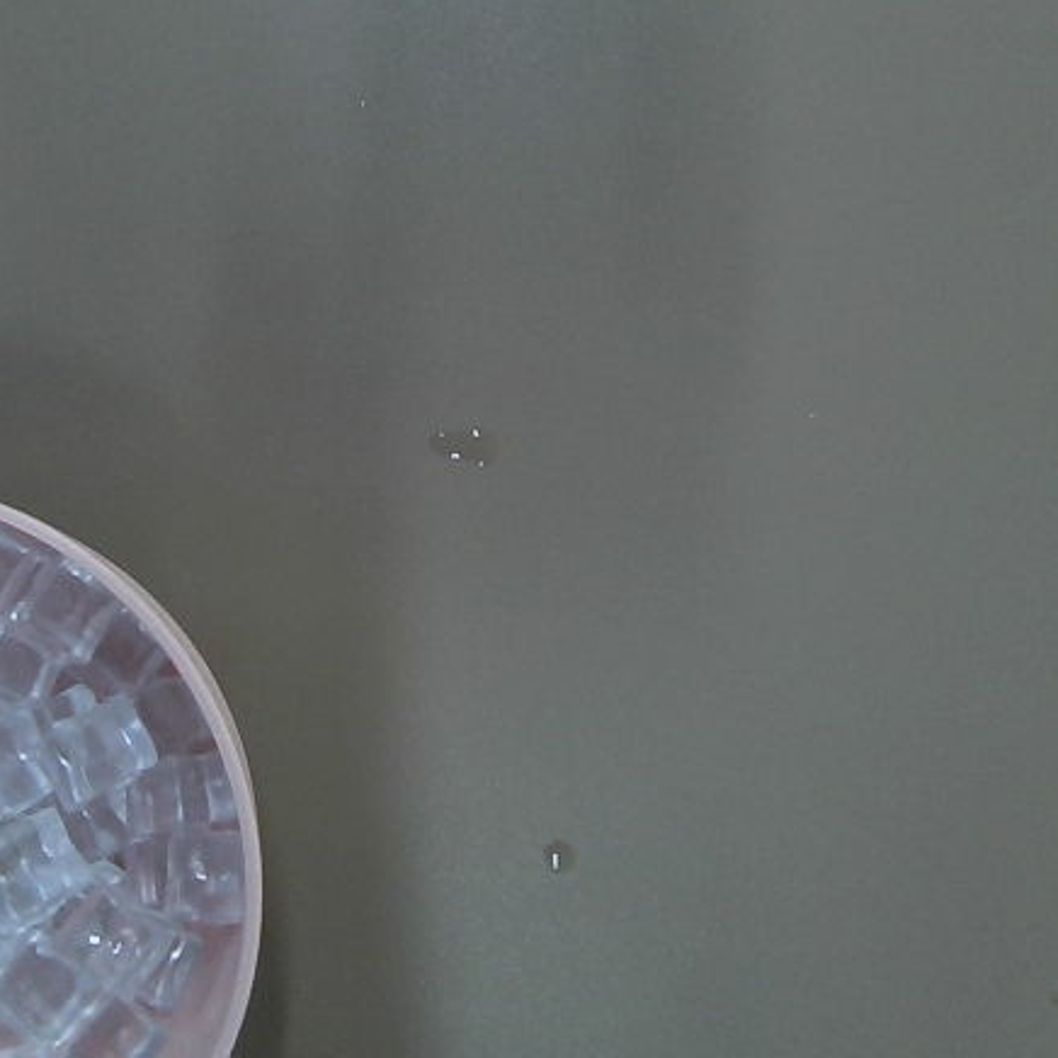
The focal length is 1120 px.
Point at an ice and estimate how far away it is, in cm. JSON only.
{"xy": [103, 743], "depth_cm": 31.2}
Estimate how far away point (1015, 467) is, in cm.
35.2
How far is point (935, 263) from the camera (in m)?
0.35
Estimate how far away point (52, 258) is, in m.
0.37
